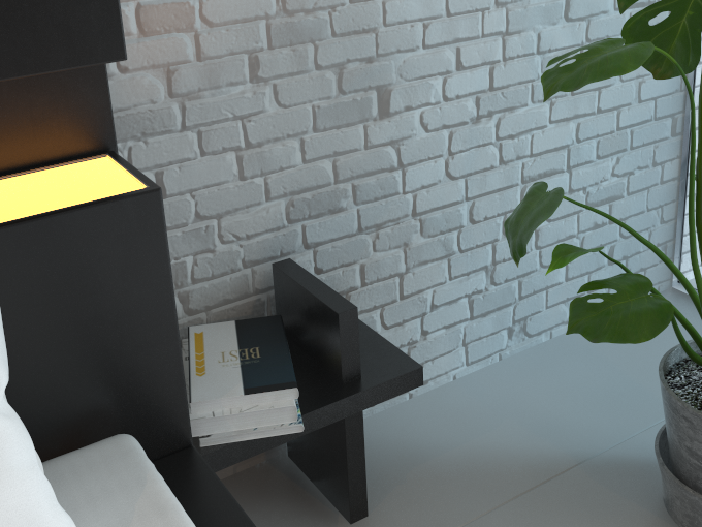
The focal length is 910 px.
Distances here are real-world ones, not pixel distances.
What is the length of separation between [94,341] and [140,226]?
0.18 meters

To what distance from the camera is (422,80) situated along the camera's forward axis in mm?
1857

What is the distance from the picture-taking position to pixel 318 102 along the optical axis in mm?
1742

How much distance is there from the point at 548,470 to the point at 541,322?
0.50m

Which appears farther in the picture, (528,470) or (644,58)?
(528,470)

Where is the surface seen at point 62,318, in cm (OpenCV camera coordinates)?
(-40, 8, 129)

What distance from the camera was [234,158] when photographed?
1686 millimetres

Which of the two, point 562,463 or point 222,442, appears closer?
point 222,442

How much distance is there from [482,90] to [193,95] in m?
0.68

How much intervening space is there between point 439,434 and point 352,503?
12.7 inches

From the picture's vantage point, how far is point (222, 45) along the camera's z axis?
62.6 inches

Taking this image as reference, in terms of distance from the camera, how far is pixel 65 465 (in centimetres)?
129

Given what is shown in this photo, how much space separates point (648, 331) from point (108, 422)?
0.90m

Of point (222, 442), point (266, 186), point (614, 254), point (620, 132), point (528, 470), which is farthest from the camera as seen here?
point (614, 254)

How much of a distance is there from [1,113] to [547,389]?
1.37 meters

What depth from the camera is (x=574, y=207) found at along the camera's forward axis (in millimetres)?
2243

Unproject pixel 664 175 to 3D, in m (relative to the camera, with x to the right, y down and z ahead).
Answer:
(0.83, -0.23, 2.39)

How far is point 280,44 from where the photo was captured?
5.42ft

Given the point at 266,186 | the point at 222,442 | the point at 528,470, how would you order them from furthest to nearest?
the point at 528,470, the point at 266,186, the point at 222,442

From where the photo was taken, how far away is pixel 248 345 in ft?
5.48

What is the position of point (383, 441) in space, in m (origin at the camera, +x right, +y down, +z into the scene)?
(0.07, 0.38, 2.02)

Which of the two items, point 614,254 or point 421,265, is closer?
point 421,265

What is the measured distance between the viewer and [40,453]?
1349mm
